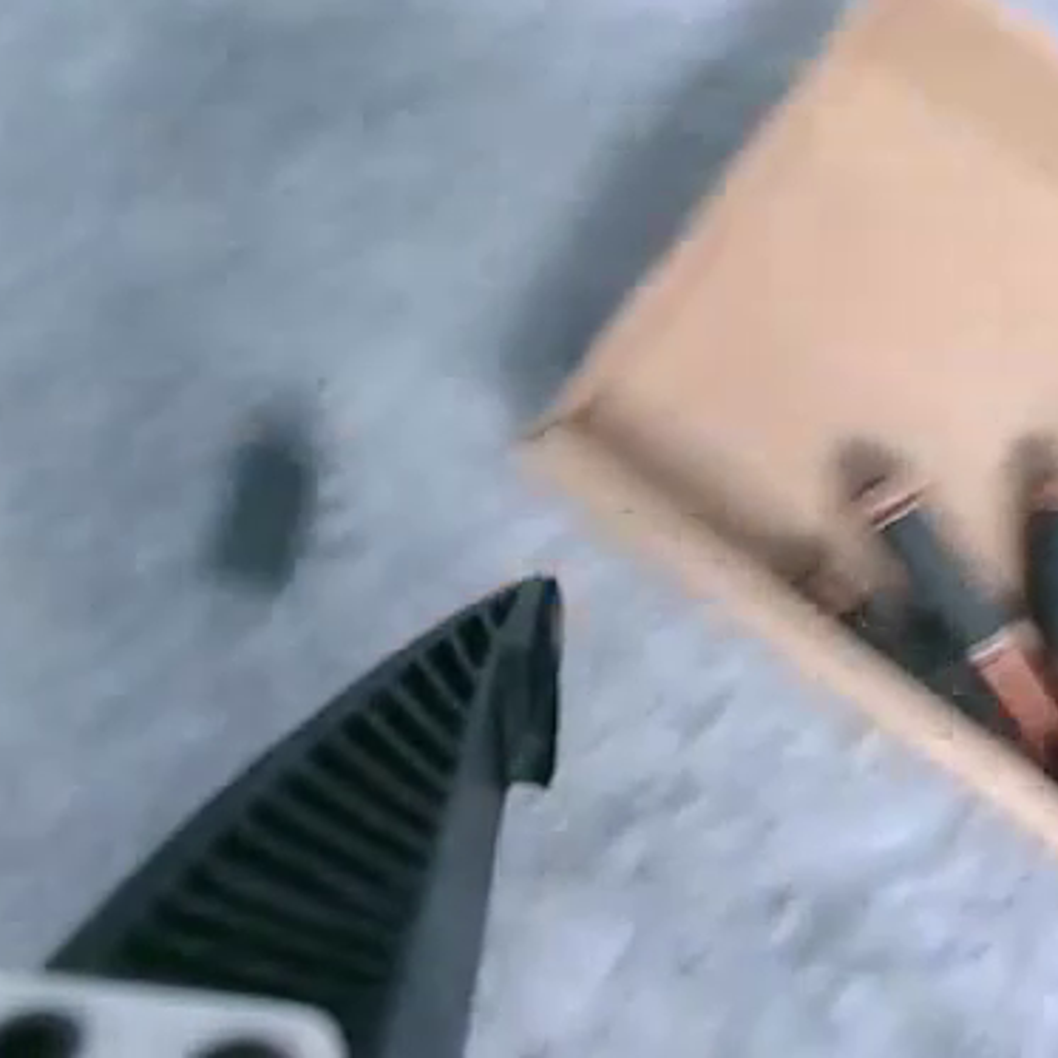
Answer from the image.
Could you tell me the width of the sleeve at (262,500), in inches?
My estimate is 0.8 in.
Actual length of the sleeve at (262,500), please. Measure in inches.
It's about 1.7 in long.
Can you measure the sleeve at (262,500) to the box at (977,265), in inches?
Roughly 7.2 in in a straight line.
From the camera, how far is the box at (977,265), in inches?
It's about 12.8 in away.
